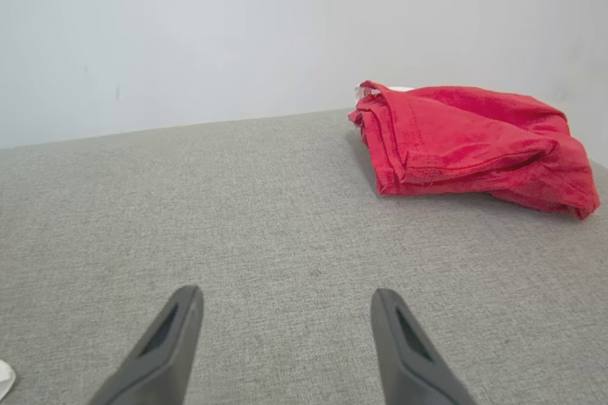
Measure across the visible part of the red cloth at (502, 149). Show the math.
Actual size ≈ 14.0 cm
Opposite edges: (362, 132), (588, 160)
Size in pixels = √((588 − 362)² + (160 − 132)²) = 228 px
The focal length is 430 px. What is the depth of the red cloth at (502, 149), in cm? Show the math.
Distance = focal length × actual size / size in pixels = 430 × 14.0 / 228 = 26.4 cm
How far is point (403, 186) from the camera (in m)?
0.29
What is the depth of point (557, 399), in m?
0.18
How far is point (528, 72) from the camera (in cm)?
74.3
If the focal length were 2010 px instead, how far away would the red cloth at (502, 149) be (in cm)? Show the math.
Distance = focal length × actual size / size in pixels = 2010 × 14.0 / 228 = 123.4 cm
